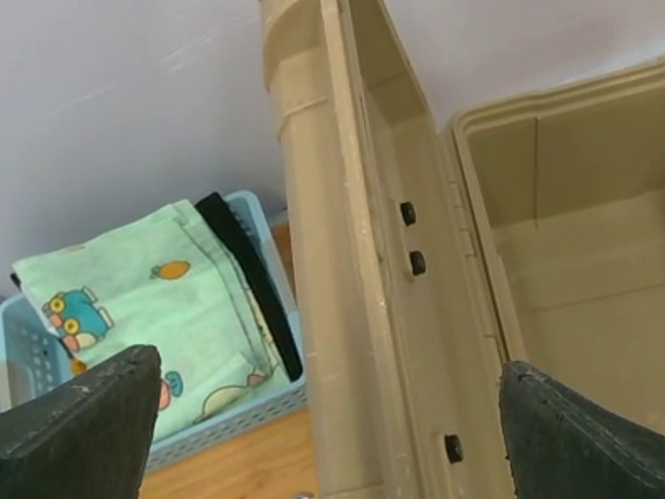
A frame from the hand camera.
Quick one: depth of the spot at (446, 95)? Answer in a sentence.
The camera is separated from the spot at (446, 95) by 0.648 m.

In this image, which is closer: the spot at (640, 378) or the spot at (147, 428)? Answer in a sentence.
Of the spot at (640, 378) and the spot at (147, 428), the lower depth value goes to the spot at (147, 428).

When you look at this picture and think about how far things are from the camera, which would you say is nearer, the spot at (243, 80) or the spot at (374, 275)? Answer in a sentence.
Of the spot at (243, 80) and the spot at (374, 275), the lower depth value goes to the spot at (374, 275).

